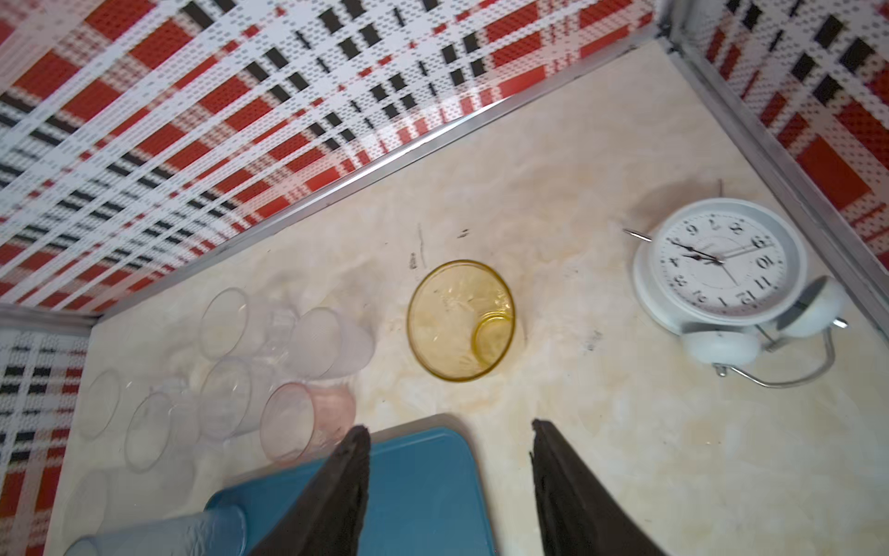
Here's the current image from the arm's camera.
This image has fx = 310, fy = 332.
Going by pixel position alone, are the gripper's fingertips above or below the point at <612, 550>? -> above
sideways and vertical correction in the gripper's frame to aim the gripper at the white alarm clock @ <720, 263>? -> right by 22.5 centimetres, down by 2.0 centimetres
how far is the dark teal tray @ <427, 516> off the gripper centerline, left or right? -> left by 2.2 centimetres
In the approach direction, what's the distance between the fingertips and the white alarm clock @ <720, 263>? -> 17.4 centimetres
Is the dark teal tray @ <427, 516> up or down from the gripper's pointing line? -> down
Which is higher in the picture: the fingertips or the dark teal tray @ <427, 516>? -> the fingertips
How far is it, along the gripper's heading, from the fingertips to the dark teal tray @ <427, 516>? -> 12.0 centimetres
